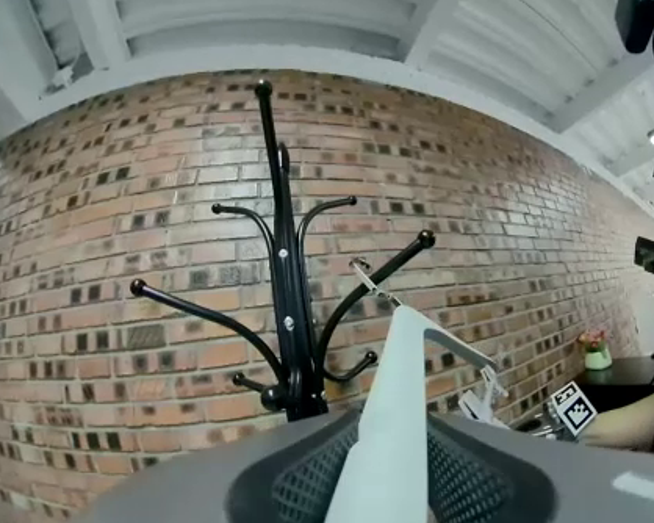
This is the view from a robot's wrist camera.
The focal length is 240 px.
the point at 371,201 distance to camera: 27.6 in.
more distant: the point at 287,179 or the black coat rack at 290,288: The point at 287,179.
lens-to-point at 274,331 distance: 21.3 in.
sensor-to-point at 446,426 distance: 3.0 in.
